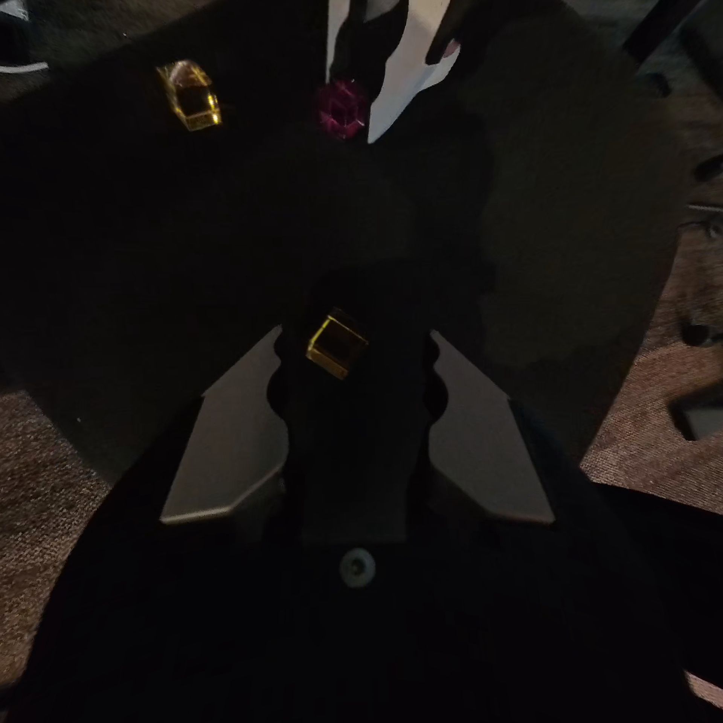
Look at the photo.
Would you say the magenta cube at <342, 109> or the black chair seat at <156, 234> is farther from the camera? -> magenta cube
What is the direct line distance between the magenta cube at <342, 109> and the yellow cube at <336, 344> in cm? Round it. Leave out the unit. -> 18
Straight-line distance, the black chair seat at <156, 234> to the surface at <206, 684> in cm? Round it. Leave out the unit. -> 20
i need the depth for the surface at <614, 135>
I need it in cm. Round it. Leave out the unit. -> 27
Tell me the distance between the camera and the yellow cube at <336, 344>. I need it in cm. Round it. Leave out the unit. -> 17
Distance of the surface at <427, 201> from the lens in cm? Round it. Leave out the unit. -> 22
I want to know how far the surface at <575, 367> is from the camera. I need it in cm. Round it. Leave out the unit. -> 22
